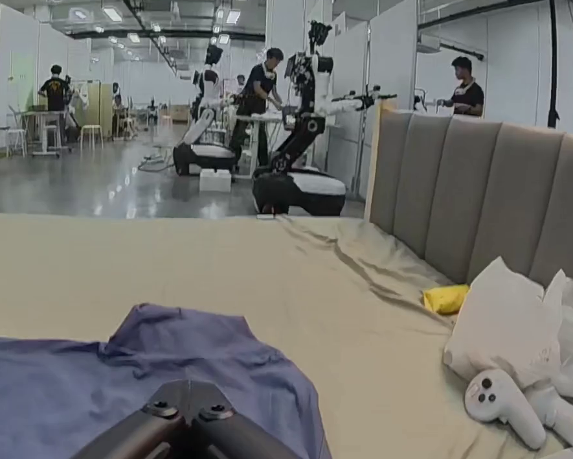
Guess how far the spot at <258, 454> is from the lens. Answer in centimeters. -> Around 7.2 cm
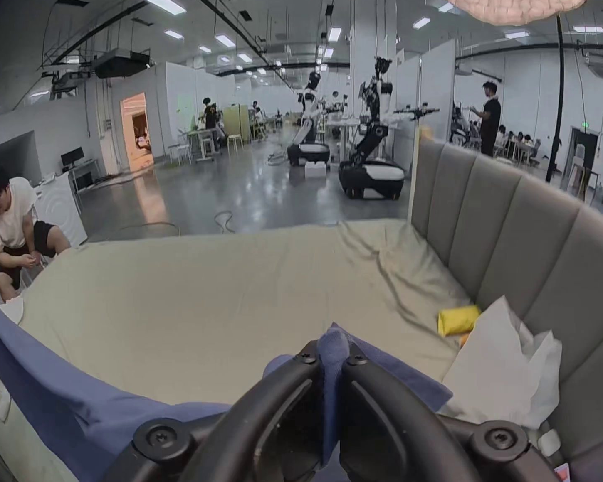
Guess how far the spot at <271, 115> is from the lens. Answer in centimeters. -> Around 571.3 cm
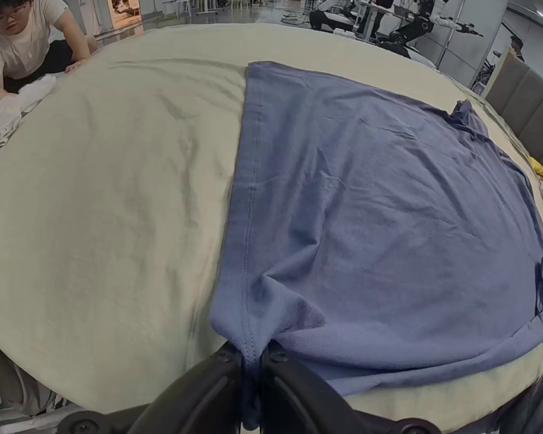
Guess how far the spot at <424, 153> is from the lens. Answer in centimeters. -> Around 25.5 cm
